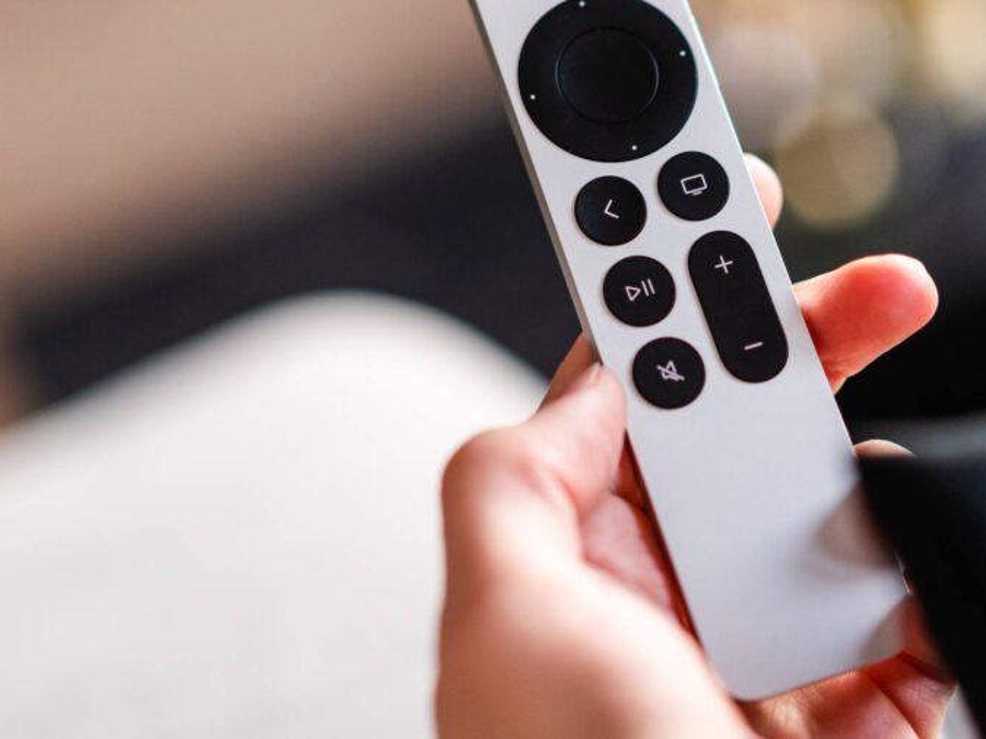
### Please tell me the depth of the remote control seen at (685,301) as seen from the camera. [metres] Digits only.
0.335

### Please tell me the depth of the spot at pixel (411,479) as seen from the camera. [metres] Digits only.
0.498

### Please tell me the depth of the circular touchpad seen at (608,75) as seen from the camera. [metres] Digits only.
0.341

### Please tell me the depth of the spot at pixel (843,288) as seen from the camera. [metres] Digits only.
0.337

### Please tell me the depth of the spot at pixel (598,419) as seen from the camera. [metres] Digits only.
0.319

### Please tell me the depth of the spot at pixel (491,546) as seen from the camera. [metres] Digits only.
0.293

